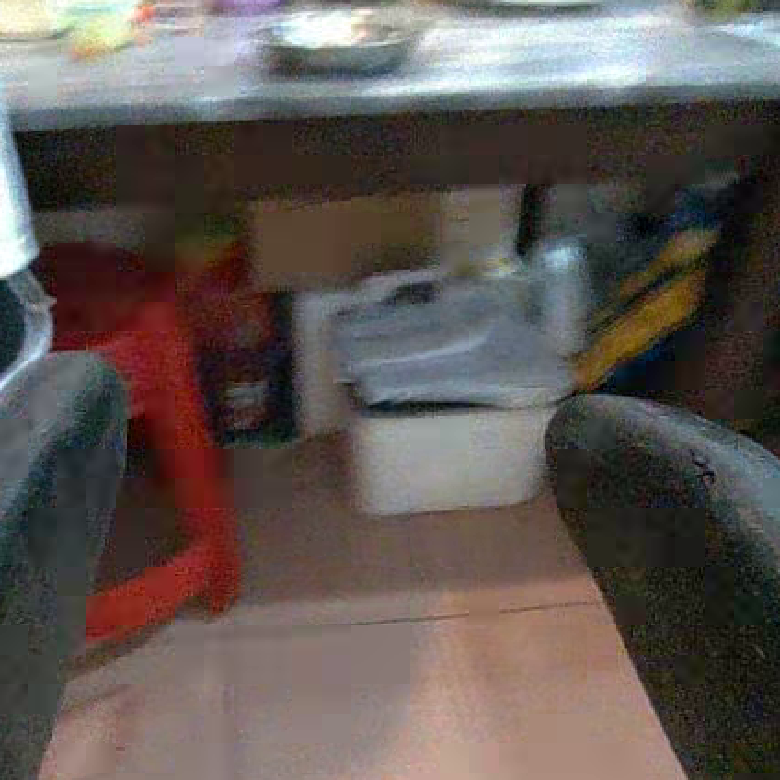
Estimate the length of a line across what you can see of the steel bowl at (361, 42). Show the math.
Real size: about 14.9 cm
Opposite edges: (260, 42), (418, 42)
Size in the image = 418 - 260 = 158 px
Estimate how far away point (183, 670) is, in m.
0.993
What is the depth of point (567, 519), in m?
0.103
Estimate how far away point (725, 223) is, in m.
0.816
